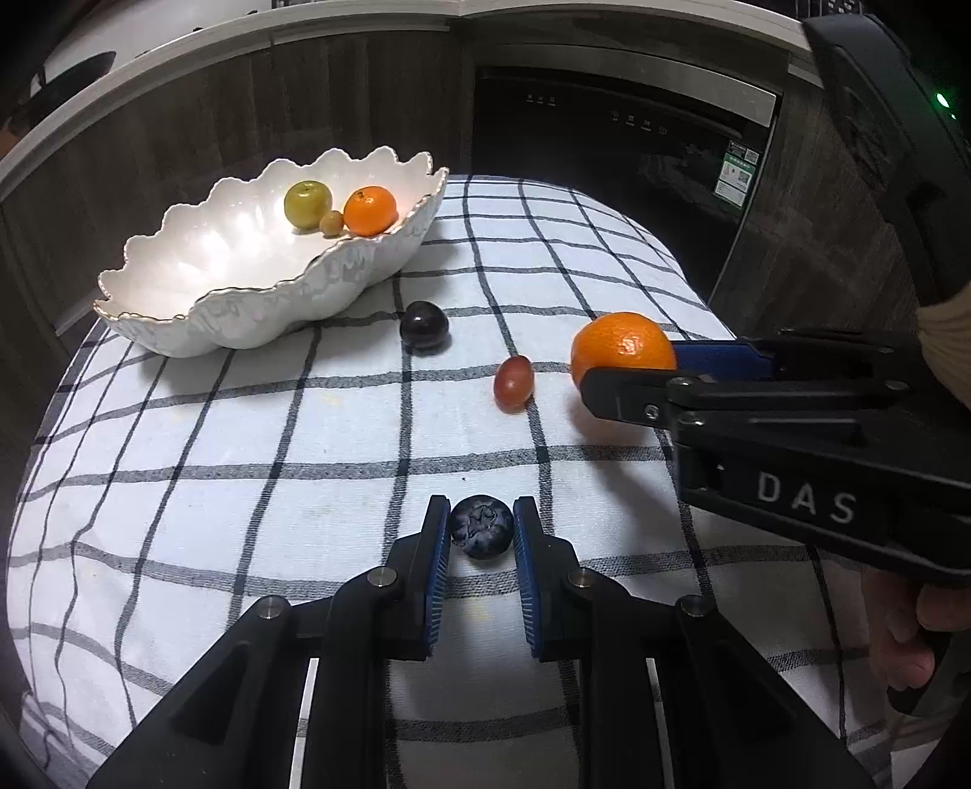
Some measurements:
Prompt: i need the depth for the black appliance door at (x=619, y=134)
A: 41 cm
B: 88 cm
C: 60 cm
Response: A

Prompt: Which is farther from the spot the photo was taken from, the green fruit at (x=308, y=204) or the blueberry at (x=481, y=527)?
A: the green fruit
B: the blueberry
Response: A

Prompt: Seen from the camera, which is farther off, the red grape at (x=513, y=383) or the small mandarin at (x=371, y=211)?
A: the small mandarin
B: the red grape
Response: A

